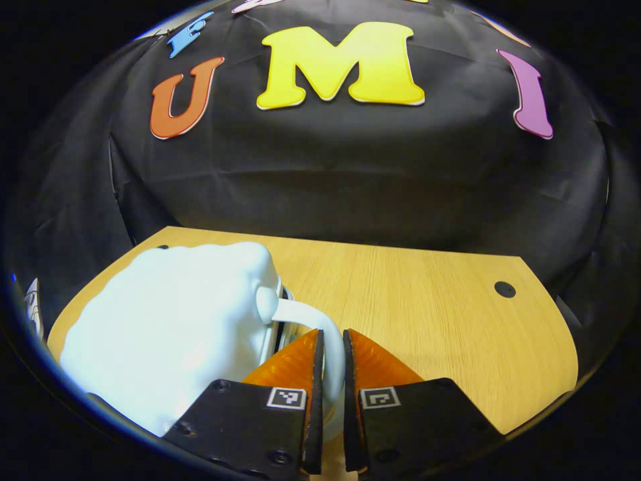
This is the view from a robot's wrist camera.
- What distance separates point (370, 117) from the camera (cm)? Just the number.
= 32.3
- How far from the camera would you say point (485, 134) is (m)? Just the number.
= 0.266
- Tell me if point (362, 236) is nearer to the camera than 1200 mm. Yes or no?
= yes
